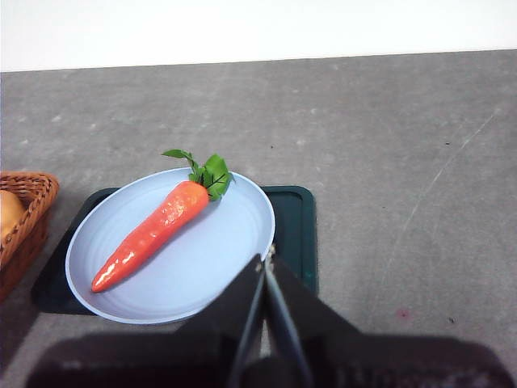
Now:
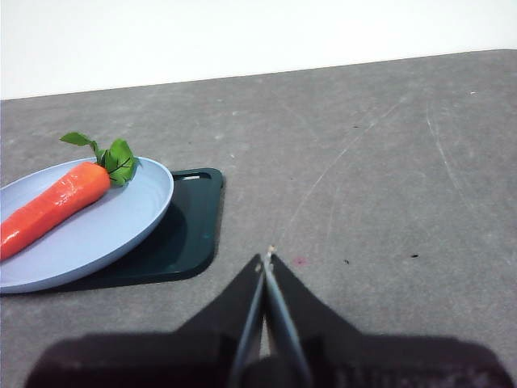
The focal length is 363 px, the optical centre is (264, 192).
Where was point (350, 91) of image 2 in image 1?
[438, 92]
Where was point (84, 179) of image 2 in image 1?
[188, 200]
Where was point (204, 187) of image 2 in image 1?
[296, 210]
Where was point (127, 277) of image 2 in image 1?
hidden
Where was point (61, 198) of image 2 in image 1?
[169, 220]
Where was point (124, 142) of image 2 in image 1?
[221, 159]
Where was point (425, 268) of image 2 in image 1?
out of view
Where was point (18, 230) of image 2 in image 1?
[133, 252]
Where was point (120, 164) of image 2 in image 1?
[215, 179]
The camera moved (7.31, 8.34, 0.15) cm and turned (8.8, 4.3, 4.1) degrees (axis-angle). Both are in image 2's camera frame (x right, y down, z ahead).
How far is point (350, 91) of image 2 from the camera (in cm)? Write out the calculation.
Same point in image 1: (438, 92)
Lens distortion: small
Without the rotation = (438, 92) rotated by (-8.8, -4.3, -4.1) degrees = (396, 142)
Parallax in y = 142 − 91 = 51 px
Pixels from centre = 142 − 192 = -50 px
Depth = (focal length × move down − pixels from centre × move ahead) ÷ parallax = (363 × 8.34 − (-50) × 0.15) ÷ 51 = (3027.42 − (-7.5)) ÷ 51 = 3034.92 ÷ 51 = 59.5 cm
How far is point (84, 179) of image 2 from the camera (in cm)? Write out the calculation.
Same point in image 1: (188, 200)
Lens distortion: small
Without the rotation = (188, 200) rotated by (-8.8, -4.3, -4.1) degrees = (160, 264)
Parallax in y = 264 − 179 = 85 px
Pixels from centre = 264 − 192 = 72 px
Depth = (focal length × move down − pixels from centre × move ahead) ÷ parallax = (363 × 8.34 − 72 × 0.15) ÷ 85 = (3027.42 − 10.8) ÷ 85 = 3016.62 ÷ 85 = 35.5 cm
